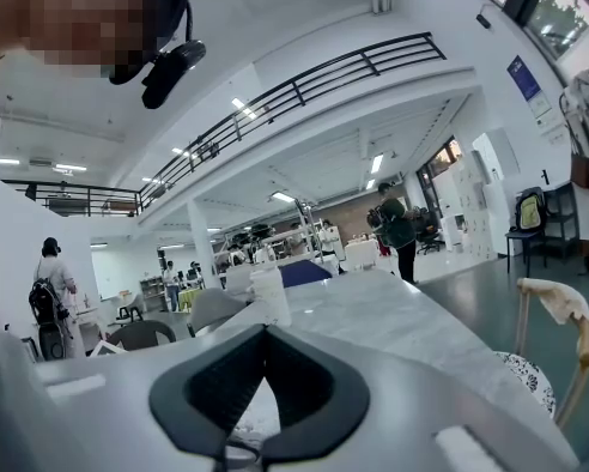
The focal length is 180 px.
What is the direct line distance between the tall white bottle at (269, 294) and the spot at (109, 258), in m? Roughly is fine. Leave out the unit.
6.03
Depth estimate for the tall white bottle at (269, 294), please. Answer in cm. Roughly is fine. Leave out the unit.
47
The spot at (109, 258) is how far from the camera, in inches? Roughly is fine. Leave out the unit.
140
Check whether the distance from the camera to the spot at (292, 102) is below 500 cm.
Yes.
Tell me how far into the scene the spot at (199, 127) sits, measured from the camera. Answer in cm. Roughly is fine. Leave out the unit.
502
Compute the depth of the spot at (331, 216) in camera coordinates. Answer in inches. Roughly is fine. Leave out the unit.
280
